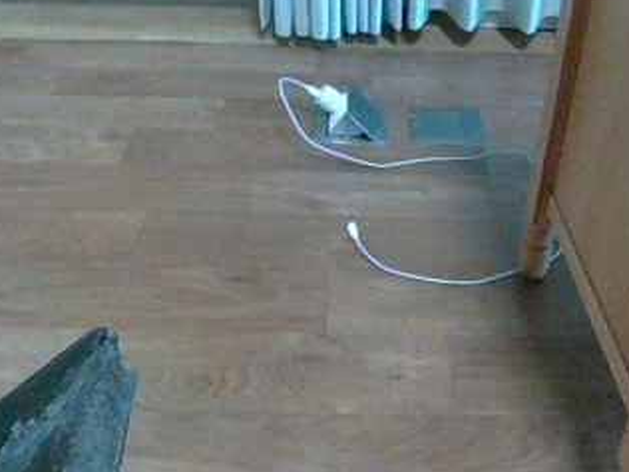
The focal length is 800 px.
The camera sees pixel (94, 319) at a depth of 92.8 centimeters.
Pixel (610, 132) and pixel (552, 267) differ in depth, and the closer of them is pixel (610, 132).
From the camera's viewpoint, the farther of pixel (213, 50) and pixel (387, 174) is pixel (213, 50).
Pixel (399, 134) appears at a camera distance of 127.1 centimeters.
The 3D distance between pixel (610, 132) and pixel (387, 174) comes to 51.6 centimeters.
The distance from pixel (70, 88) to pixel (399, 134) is 57.4 centimeters.
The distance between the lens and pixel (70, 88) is 138.5 centimeters.
